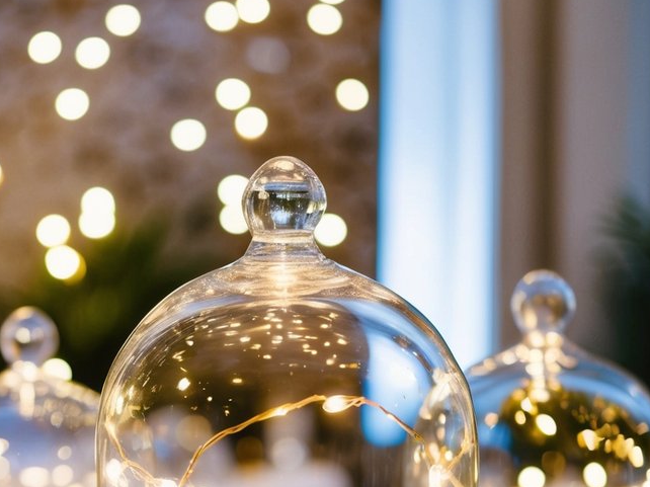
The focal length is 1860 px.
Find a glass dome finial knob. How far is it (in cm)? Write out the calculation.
Position in the image: (283, 197)
Edges: (244, 214), (320, 183)
Span in pixels = √((320 − 244)² + (214 − 183)²) = 82 px
Real span ≈ 2.8 cm
Depth = focal length × real span ÷ span in pixels = 1860 × 2.8 ÷ 82 = 63.5 cm
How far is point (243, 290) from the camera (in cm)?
64.7
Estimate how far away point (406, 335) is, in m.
0.650
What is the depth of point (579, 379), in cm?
80.3
